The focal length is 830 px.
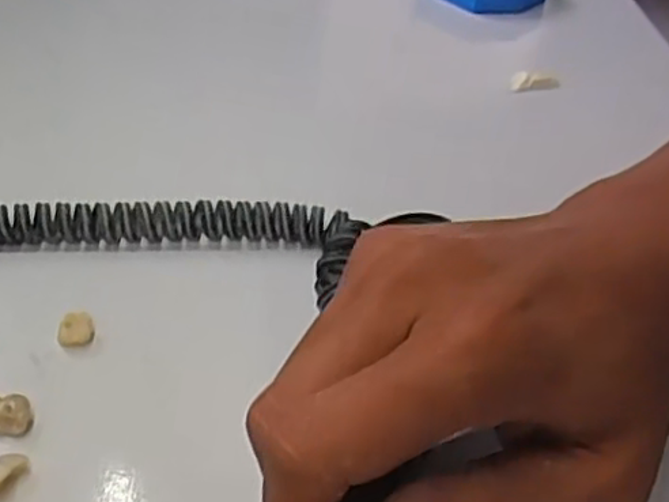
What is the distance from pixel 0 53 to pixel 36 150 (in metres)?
0.076

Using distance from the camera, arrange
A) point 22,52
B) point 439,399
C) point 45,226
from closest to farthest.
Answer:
point 439,399, point 45,226, point 22,52

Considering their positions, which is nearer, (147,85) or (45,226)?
(45,226)

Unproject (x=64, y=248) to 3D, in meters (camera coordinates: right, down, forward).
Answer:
(-0.108, -0.001, 0.329)

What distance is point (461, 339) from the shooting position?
0.190 m

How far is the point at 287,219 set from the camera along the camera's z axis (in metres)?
0.338

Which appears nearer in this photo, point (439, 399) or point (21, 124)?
point (439, 399)

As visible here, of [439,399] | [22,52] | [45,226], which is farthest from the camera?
[22,52]

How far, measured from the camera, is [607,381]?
0.202 meters

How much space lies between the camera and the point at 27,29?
61.2 cm

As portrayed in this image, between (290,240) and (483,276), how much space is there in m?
0.146

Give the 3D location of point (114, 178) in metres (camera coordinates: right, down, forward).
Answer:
(-0.179, -0.057, 0.677)

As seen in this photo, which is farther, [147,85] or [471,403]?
[147,85]

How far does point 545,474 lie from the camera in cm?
20.3

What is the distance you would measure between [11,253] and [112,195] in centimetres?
36.4

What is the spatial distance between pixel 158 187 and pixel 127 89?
83 millimetres

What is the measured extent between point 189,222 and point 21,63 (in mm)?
362

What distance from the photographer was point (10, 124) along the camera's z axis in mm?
642

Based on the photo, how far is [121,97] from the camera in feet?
2.126

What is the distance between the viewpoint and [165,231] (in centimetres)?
33.1

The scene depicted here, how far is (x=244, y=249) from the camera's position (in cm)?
33.9

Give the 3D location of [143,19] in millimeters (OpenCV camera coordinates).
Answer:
(-140, -167, 618)

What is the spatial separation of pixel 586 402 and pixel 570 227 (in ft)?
0.204
